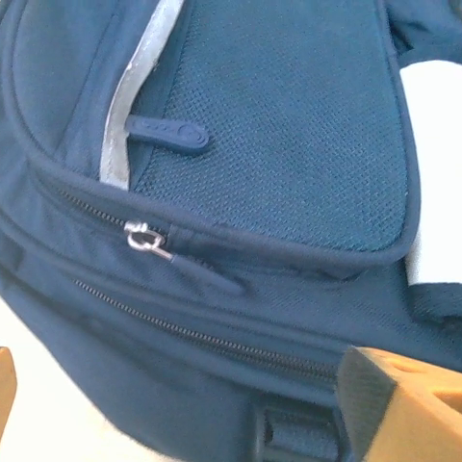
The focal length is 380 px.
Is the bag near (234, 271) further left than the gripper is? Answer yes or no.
no
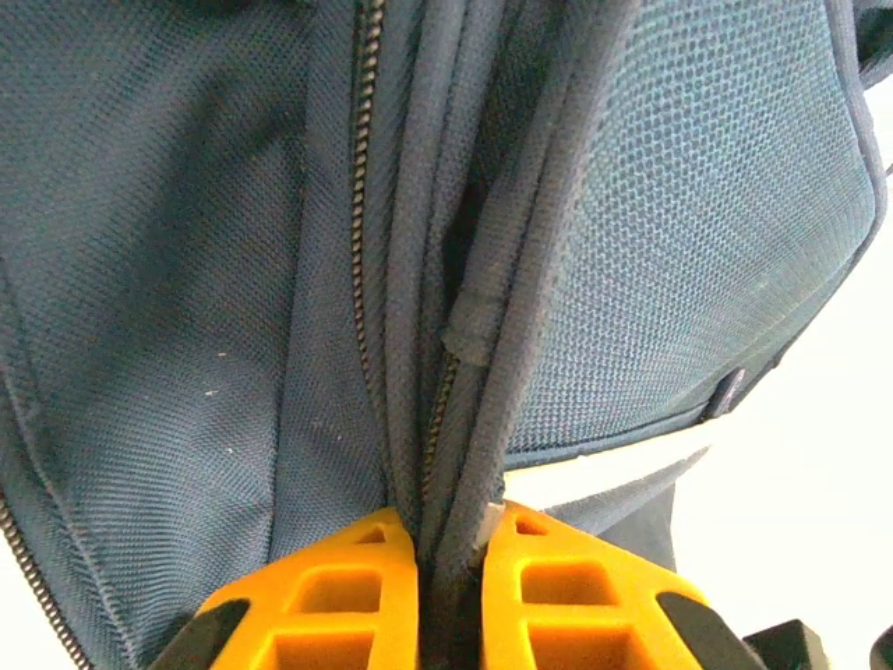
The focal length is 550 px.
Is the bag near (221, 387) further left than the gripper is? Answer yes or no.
yes
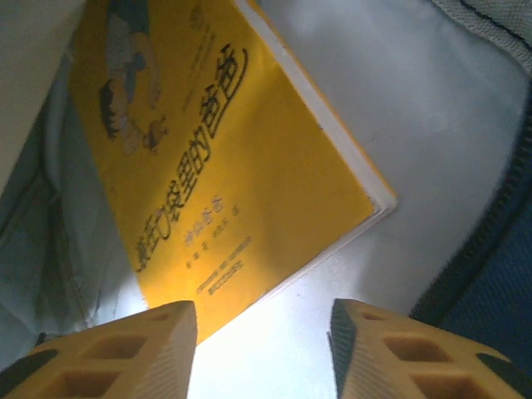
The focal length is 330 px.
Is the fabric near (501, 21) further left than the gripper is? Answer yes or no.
no
